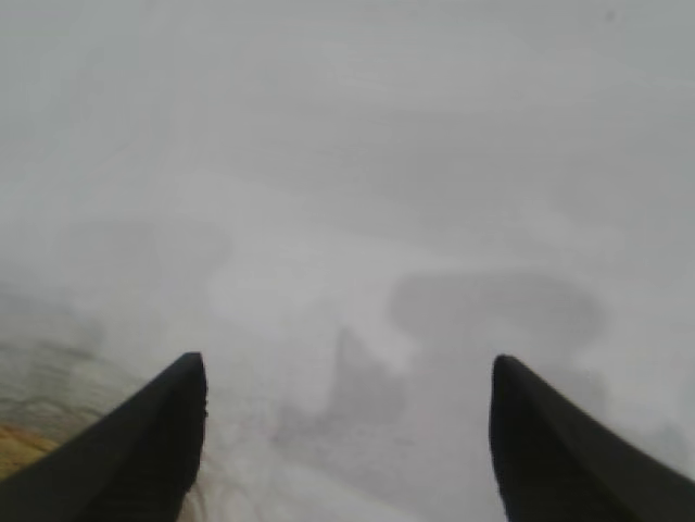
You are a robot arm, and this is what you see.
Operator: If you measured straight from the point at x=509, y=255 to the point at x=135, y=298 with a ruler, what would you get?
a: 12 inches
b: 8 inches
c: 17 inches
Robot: b
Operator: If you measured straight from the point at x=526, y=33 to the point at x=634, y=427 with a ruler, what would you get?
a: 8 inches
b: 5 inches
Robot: a
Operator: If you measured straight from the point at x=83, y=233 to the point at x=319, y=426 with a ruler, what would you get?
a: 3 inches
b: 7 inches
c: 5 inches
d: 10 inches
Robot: b
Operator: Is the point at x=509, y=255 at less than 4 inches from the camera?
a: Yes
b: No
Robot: b
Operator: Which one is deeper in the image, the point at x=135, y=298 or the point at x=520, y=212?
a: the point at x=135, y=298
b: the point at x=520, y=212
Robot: a
